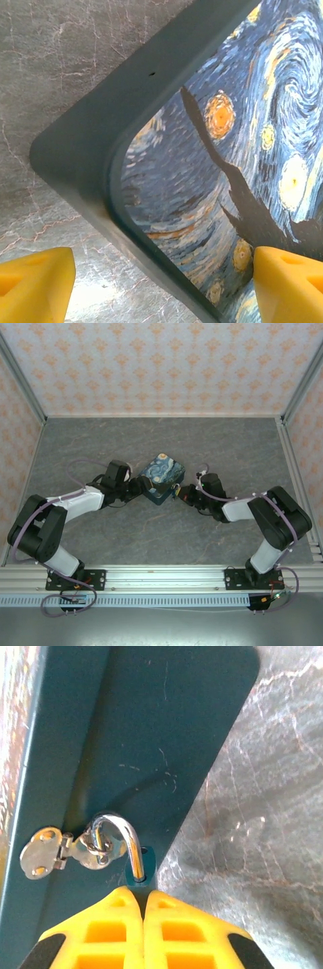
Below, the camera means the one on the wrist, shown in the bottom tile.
The z-distance from the camera to the Starry Night tin at (129, 733) is 8 centimetres.
The point at (83, 816) appears at a camera distance of 9 centimetres.
The estimated depth of the tiny teal padlock at (145, 866) from the camera is 10 centimetres.
From the lens, the point at (18, 923) is about 10 centimetres away.
By my estimate, the point at (298, 670) is 9 centimetres from the camera.
